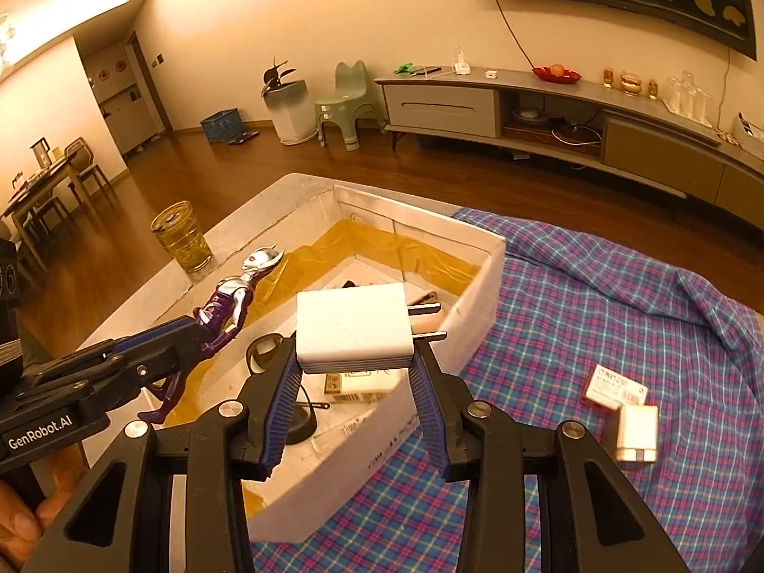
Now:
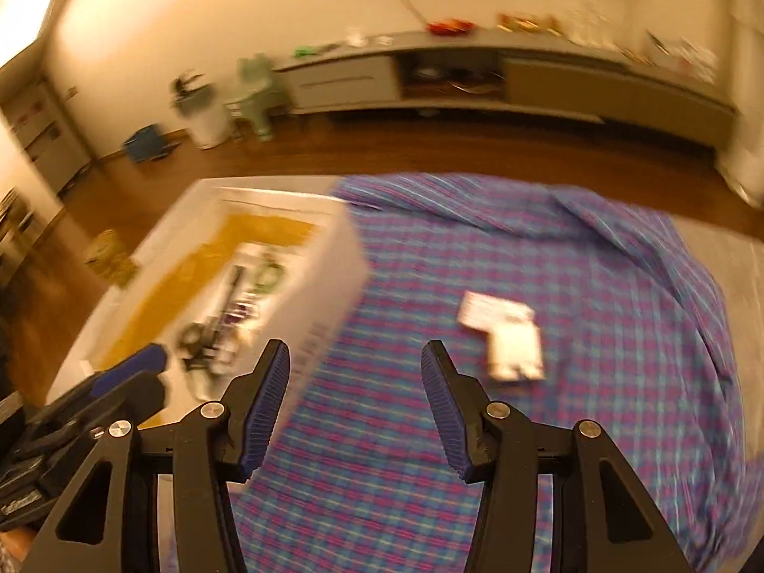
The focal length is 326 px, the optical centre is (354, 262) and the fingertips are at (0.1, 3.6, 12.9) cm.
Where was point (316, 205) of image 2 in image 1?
[465, 233]
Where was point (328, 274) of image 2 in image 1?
[475, 319]
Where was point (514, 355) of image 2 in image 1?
[637, 438]
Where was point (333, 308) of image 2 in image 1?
[460, 355]
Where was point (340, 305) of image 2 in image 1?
[465, 352]
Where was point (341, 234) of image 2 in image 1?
[496, 276]
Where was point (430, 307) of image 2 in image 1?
[550, 370]
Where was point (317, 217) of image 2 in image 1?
[465, 249]
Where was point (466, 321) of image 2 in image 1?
[589, 394]
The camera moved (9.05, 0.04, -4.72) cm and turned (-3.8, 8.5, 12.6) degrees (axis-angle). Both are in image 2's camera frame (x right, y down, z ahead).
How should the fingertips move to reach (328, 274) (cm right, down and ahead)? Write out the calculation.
Match in image 1: (475, 319)
Lens distortion: small
With the camera's turn undone = (475, 319) rotated by (3.8, -8.5, -12.6) degrees = (429, 274)
Disparity in x = 429 - 328 = 101 px
Pixels from centre = 429 - 354 = 75 px
Depth = (focal length * move right - pixels from centre * move ahead) / disparity = (326 * 9.05 - 75 * (-4.72)) / 101 = (2950.3 - (-354)) / 101 = 3304.3 / 101 = 32.7 cm
Right of the camera = (x - centre x) * depth / focal length = (328 - 354) * 32.7 / 326 = -2.6 cm
Down from the camera = (y - centre y) * depth / focal length = (274 - 262) * 32.7 / 326 = 1.2 cm
Offset = (right, down, depth) - fingertips = (-2.6, 1.2, 32.7) - (0.1, 3.6, 12.9) = (-2.7, -2.4, 19.8) cm
Between the fingers? no
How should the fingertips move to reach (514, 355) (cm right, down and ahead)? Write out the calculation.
Match in image 1: (637, 438)
Lens distortion: too large to triangulate
Estimated depth: about 24.5 cm
Right of the camera: about 13.5 cm
Down from the camera: about 7.9 cm
Offset = (right, down, depth) - fingertips = (13.5, 7.9, 24.5) - (0.1, 3.6, 12.9) = (13.4, 4.3, 11.6) cm
Between the fingers? no
